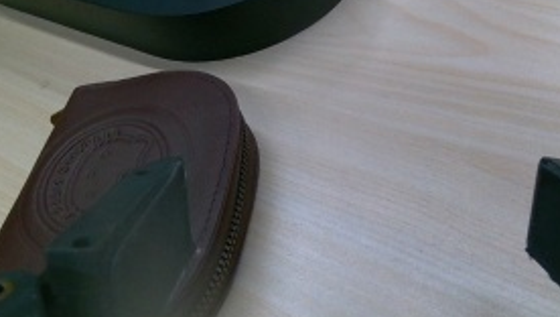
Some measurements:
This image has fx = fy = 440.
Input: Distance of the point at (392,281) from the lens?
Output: Around 14.2 centimeters.
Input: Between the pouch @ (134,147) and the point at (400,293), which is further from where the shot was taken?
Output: Farther: the pouch @ (134,147)
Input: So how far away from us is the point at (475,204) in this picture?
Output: It's 14.7 centimeters away.
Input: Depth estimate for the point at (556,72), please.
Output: Maybe 16.5 centimeters.
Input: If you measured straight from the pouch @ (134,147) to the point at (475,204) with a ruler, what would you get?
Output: About 12.4 centimeters, straight-line.
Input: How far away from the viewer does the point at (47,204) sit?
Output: It's 16.2 centimeters away.
